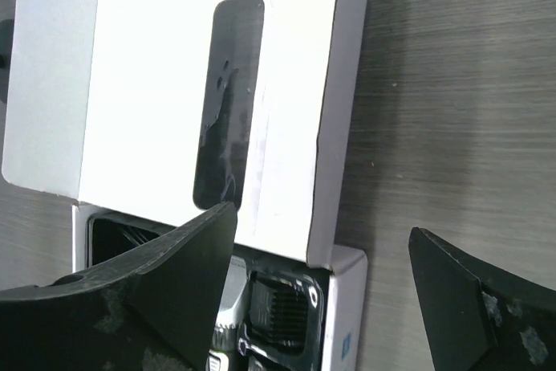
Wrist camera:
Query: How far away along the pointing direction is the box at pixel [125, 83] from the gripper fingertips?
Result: Around 16.8 cm.
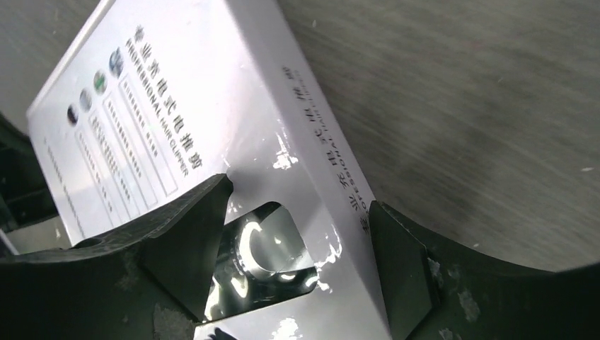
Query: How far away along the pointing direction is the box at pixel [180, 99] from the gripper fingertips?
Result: Around 5.0 cm.
